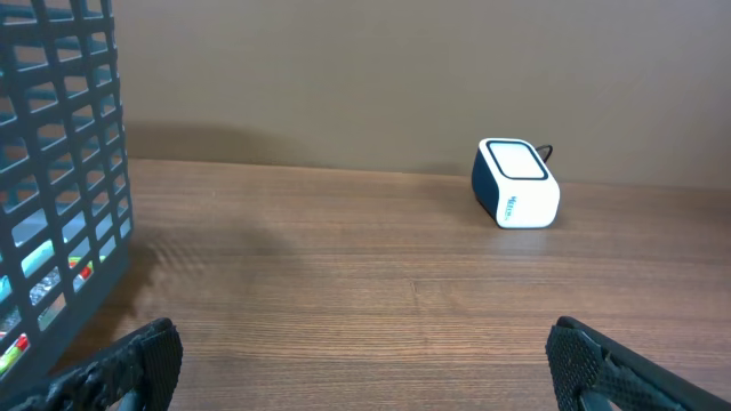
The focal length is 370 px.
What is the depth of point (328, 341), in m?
0.310
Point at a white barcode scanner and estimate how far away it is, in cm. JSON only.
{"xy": [514, 183], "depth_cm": 48.0}
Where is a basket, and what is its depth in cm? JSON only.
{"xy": [64, 180], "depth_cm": 25.1}
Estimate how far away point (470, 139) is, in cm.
61.5
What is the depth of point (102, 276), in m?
0.322
